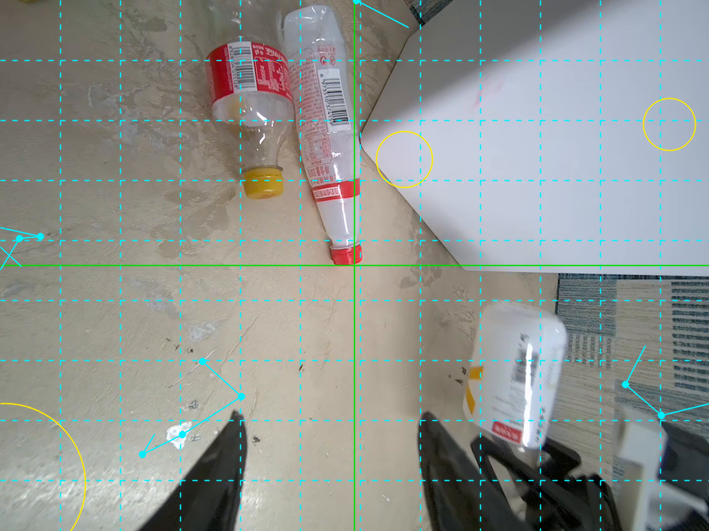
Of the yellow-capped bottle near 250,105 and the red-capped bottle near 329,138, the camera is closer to the yellow-capped bottle.
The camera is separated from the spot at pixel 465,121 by 25.3 centimeters.
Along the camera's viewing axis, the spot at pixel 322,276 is 29.6 centimeters out.
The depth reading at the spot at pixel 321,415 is 28.8 centimeters.
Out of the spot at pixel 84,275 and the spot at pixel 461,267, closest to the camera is the spot at pixel 84,275.
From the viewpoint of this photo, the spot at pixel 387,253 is 35.7 centimeters away.
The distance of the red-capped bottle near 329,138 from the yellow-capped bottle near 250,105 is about 7.1 centimeters.
